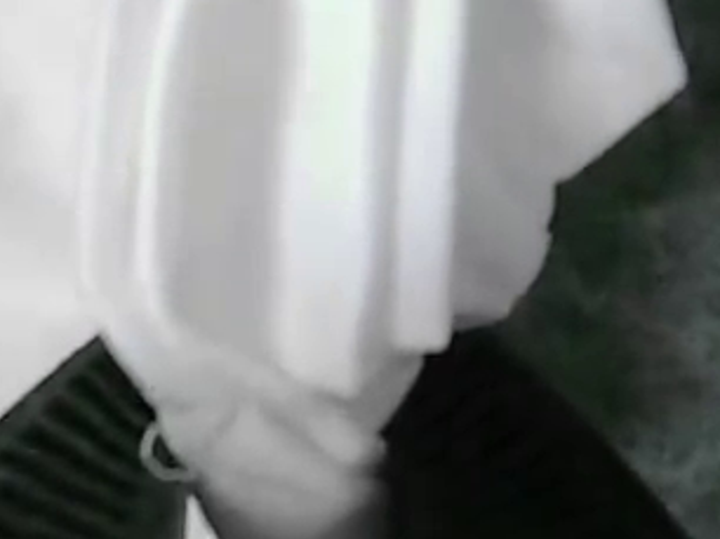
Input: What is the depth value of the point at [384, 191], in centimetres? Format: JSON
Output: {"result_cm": 10}
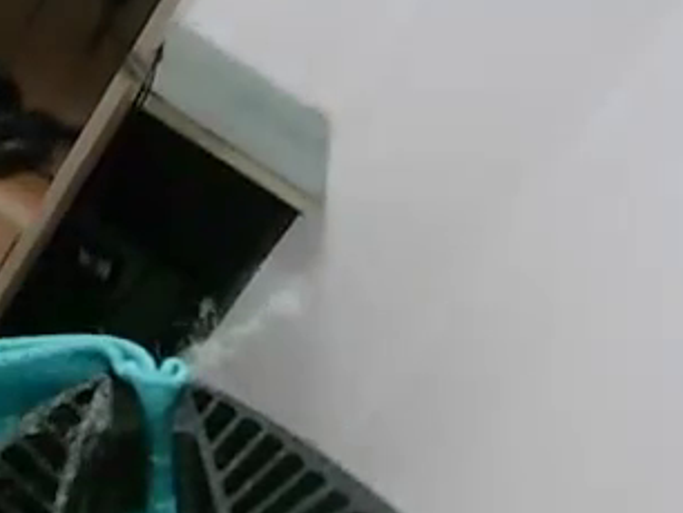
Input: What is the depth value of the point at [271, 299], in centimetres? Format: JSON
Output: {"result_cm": 147}
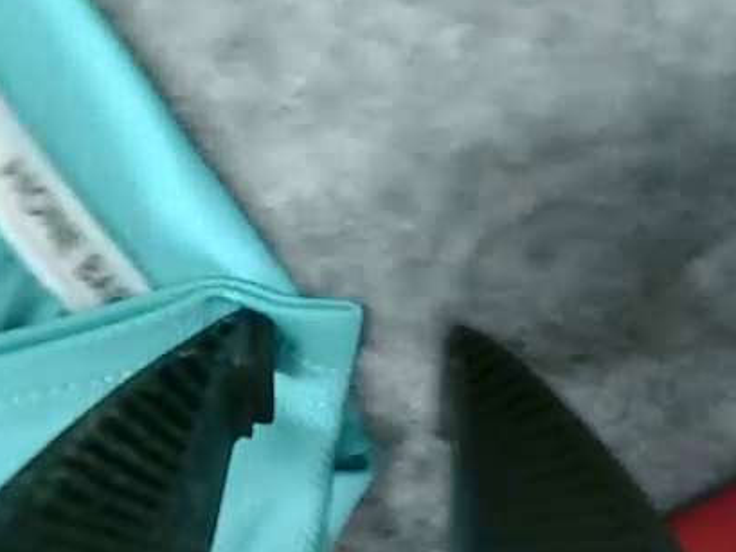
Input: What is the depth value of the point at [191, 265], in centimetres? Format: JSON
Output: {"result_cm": 12}
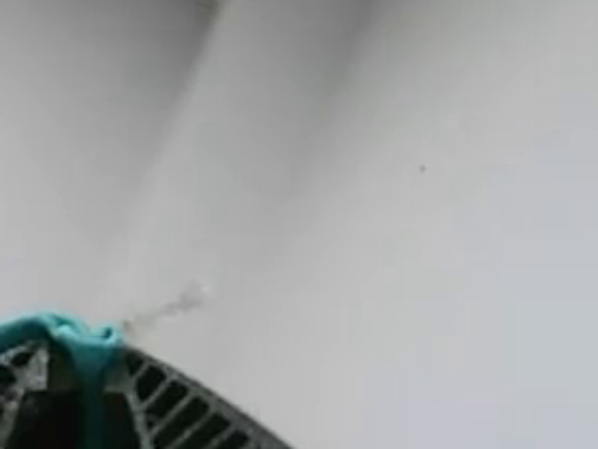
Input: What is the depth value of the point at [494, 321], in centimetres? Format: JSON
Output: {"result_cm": 130}
